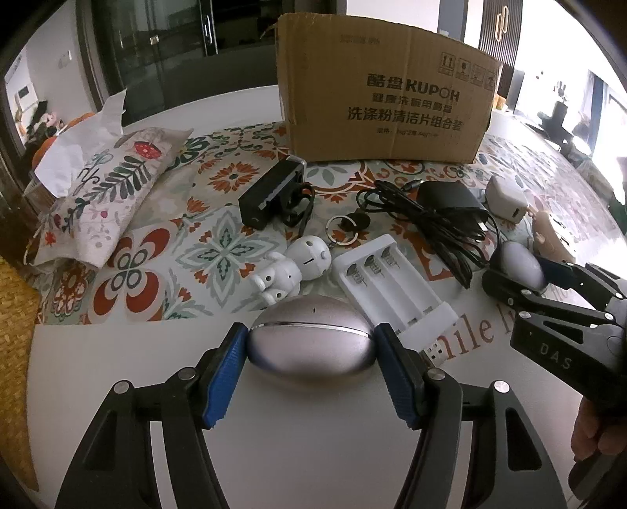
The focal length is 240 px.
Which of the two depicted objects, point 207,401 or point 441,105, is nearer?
point 207,401

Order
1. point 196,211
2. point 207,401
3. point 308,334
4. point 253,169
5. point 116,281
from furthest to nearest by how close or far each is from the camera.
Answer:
point 253,169 → point 196,211 → point 116,281 → point 308,334 → point 207,401

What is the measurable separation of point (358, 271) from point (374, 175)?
0.123m

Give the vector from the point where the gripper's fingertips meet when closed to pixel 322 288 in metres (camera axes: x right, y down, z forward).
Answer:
(0.007, -0.021, 0.020)

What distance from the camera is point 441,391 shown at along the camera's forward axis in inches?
2.42

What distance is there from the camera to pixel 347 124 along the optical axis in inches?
7.54

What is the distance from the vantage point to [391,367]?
0.281ft

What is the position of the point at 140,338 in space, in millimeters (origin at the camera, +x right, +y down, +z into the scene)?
(-117, 50, 130)

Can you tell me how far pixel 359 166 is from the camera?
22.8cm

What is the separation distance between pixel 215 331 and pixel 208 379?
68mm

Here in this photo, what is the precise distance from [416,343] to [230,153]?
272 mm

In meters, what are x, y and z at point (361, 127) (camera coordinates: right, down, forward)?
(0.047, -0.130, 0.194)

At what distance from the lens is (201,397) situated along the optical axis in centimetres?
6.4

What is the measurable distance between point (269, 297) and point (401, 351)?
75mm

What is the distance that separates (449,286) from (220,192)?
8.31 inches

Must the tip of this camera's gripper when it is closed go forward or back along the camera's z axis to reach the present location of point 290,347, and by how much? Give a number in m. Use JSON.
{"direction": "back", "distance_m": 0.031}

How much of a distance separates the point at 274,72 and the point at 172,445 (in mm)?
709

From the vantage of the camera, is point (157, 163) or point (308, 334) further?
point (157, 163)

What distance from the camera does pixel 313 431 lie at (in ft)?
0.340

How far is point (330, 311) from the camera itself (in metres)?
0.111

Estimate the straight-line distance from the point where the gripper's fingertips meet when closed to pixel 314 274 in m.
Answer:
0.032

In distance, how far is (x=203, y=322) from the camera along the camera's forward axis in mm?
138

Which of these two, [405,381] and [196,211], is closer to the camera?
[405,381]

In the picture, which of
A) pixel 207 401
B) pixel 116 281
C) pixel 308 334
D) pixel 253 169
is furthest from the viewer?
pixel 253 169

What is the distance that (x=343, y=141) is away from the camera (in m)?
0.206

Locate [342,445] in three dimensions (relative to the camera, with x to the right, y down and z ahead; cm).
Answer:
(1.6, 9.3, 9.9)

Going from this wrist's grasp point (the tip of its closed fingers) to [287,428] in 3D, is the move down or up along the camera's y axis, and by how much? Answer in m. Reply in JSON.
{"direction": "down", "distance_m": 0.049}
